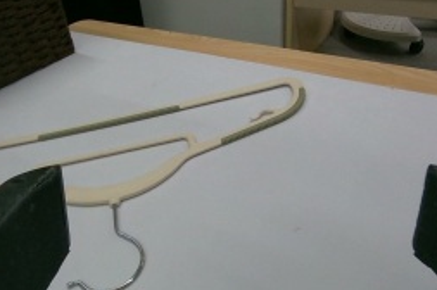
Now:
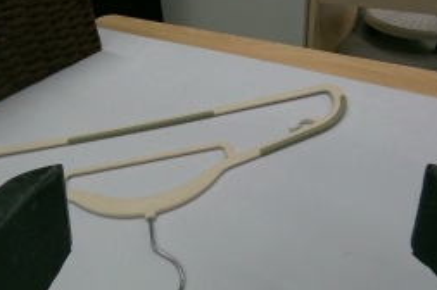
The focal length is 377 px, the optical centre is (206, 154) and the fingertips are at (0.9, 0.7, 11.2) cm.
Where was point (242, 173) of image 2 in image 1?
[204, 161]
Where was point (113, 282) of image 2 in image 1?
[76, 263]
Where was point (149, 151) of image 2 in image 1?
[116, 144]
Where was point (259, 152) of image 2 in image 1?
[221, 141]
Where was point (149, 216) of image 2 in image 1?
[113, 203]
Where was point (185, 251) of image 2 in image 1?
[148, 235]
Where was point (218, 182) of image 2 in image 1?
[181, 169]
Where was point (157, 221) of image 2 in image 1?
[121, 207]
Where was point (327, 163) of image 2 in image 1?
[284, 149]
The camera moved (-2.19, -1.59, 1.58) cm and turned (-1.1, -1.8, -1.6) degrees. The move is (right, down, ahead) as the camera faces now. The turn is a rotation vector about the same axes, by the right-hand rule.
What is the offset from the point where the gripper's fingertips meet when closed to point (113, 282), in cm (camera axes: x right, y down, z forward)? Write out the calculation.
In image 1: (76, 263)
Lens distortion: small
Corrected for the turn = (76, 263) rotated by (1.1, 1.8, 1.6) degrees = (87, 251)
Parallax in y = 251 - 282 = -31 px
Pixels from centre = 251 - 154 = 97 px
Depth = (focal length * move down - pixels from centre * move ahead) / parallax = (377 * (-1.59) - 97 * 1.58) / (-31) = (-599.43 - 153.26) / (-31) = -752.69 / (-31) = 24.3 cm
Right of the camera = (x - centre x) * depth / focal length = (113 - 206) * 24.3 / 377 = -6.0 cm
Down from the camera = (y - centre y) * depth / focal length = (282 - 154) * 24.3 / 377 = 8.3 cm
From the fingertips = (right, down, depth) - fingertips = (-6.0, 8.3, 24.3) - (0.9, 0.7, 11.2) = (-6.9, 7.6, 13.1) cm
Is that point where the fingertips would close? no
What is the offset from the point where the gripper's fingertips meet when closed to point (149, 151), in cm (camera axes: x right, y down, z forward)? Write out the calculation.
In image 1: (116, 144)
Lens distortion: small
Corrected for the turn = (116, 144) rotated by (1.1, 1.8, 1.6) degrees = (129, 135)
Parallax in x = 129 - 149 = -20 px
Pixels from centre = 129 - 206 = -77 px
Depth = (focal length * move right - pixels from centre * move ahead) / parallax = (377 * (-2.19) - (-77) * 1.58) / (-20) = (-825.63 - (-121.66)) / (-20) = -703.97 / (-20) = 35.2 cm
Right of the camera = (x - centre x) * depth / focal length = (149 - 206) * 35.2 / 377 = -5.3 cm
Down from the camera = (y - centre y) * depth / focal length = (151 - 154) * 35.2 / 377 = -0.3 cm
From the fingertips = (right, down, depth) - fingertips = (-5.3, -0.3, 35.2) - (0.9, 0.7, 11.2) = (-6.2, -1.0, 24.0) cm
Is that point where the fingertips would close? no
